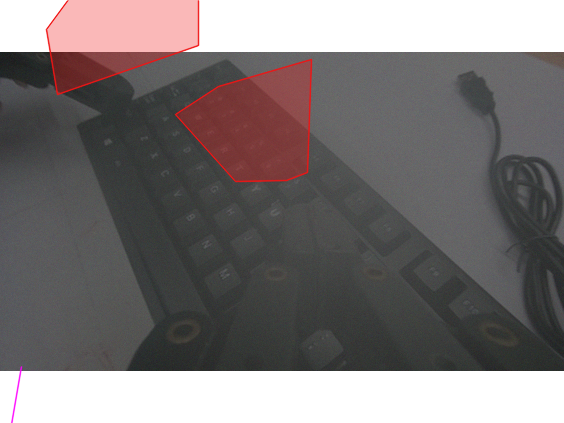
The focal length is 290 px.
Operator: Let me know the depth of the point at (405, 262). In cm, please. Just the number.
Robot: 13.4
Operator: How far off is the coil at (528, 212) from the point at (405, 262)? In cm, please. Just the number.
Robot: 9.2
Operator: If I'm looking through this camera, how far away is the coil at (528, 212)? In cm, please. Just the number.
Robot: 16.3
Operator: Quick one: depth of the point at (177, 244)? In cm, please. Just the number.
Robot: 14.9
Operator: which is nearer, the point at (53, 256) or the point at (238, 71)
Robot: point at (53, 256)
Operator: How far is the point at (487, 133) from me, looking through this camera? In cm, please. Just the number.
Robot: 20.4
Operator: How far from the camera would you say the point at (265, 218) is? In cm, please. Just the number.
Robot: 14.8
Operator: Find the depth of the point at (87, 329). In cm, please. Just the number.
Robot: 14.1
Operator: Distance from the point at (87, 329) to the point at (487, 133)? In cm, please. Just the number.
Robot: 27.5
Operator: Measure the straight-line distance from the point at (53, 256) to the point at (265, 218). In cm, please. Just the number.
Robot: 12.4
